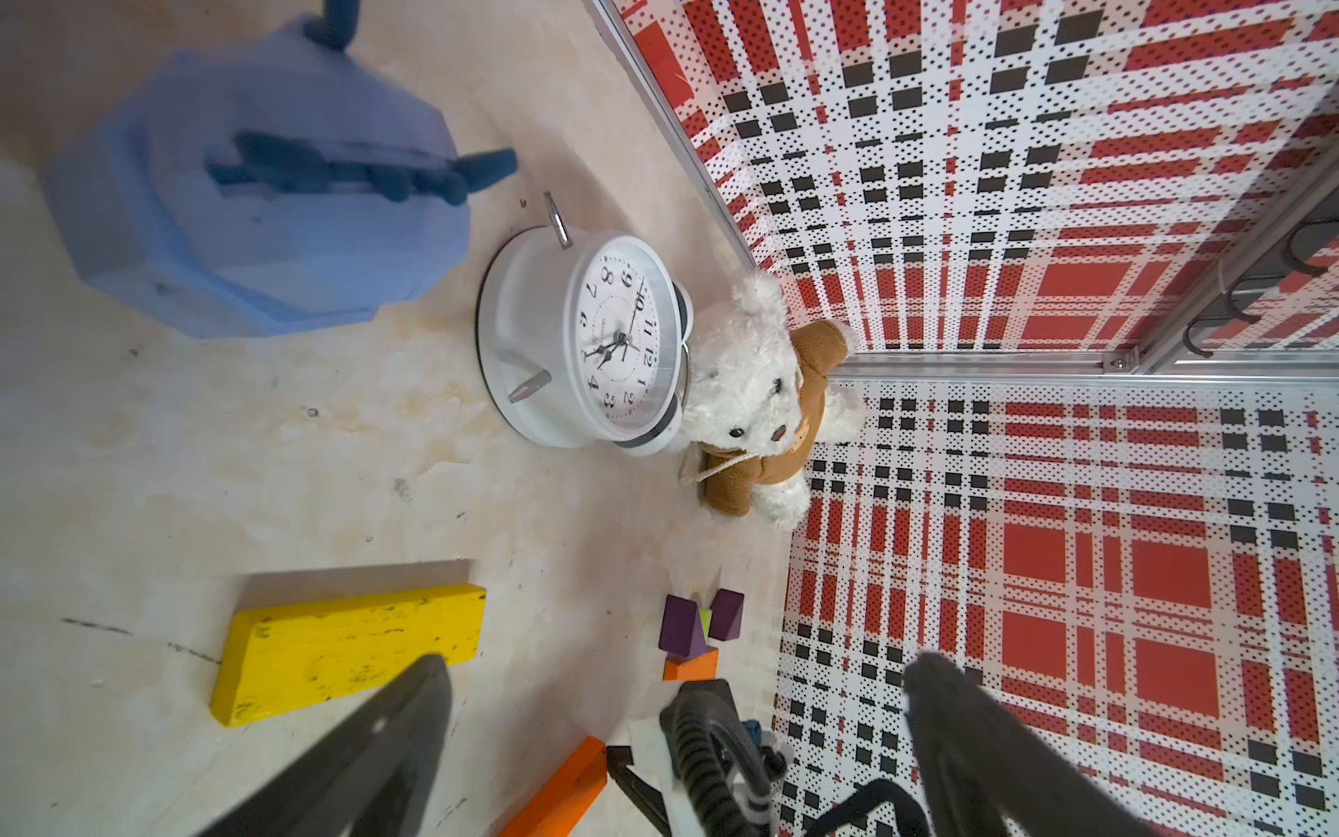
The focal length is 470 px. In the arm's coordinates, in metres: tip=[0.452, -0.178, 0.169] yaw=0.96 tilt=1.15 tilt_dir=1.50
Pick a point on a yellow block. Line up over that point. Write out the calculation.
Yellow block: at (304, 655)
Going straight down, the gripper lands at: (295, 575)
Gap right in the image ≈ -0.003 m
Gap up in the image ≈ -0.023 m
Image right, in the arm's axes = (cos(yaw), sin(yaw)) = (cos(0.96), sin(0.96)) = (0.574, 0.819)
Image up, in the arm's axes = (-sin(yaw), cos(yaw)) = (-0.819, 0.574)
Move = gap right × image right + gap up × image up = -0.003 × (0.574, 0.819) + (-0.023) × (-0.819, 0.574) = (0.017, -0.016) m
New position = tip + move = (0.452, -0.178) + (0.017, -0.016) = (0.469, -0.194) m
Length of the move = √(0.017² + (-0.016)²) = 0.023 m
Already lined up (within 0.02 m)? 0.023 ≥ 0.02, so no
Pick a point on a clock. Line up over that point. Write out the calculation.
Clock: at (583, 315)
Going straight down, the gripper lands at: (295, 575)
Gap right in the image ≈ 0.095 m
Gap up in the image ≈ 0.097 m
Image right, in the arm's axes = (cos(yaw), sin(yaw)) = (cos(0.96), sin(0.96)) = (0.574, 0.819)
Image up, in the arm's axes = (-sin(yaw), cos(yaw)) = (-0.819, 0.574)
Move = gap right × image right + gap up × image up = 0.095 × (0.574, 0.819) + 0.097 × (-0.819, 0.574) = (-0.025, 0.133) m
New position = tip + move = (0.452, -0.178) + (-0.025, 0.133) = (0.427, -0.045) m
Length of the move = √((-0.025)² + 0.133²) = 0.135 m
Already lined up (within 0.02 m)? 0.135 ≥ 0.02, so no
